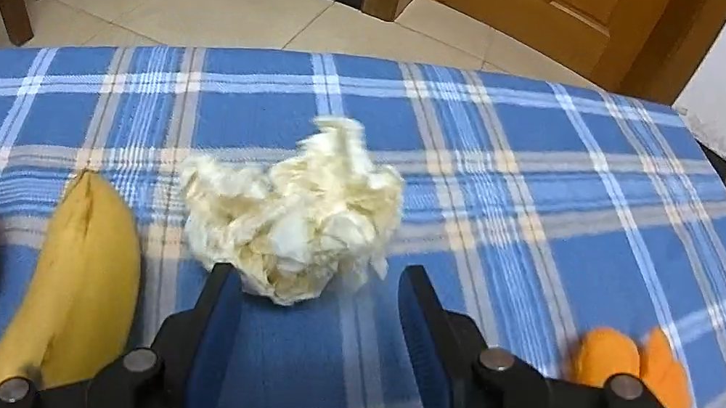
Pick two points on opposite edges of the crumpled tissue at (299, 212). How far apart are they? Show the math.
Actual size ≈ 7.1 cm
Edges: (187, 246), (403, 182)
Apparent size = √((403 - 187)² + (246 - 182)²) = 225 px
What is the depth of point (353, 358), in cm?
13.3
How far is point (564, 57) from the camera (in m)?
1.304
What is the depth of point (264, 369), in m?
0.126
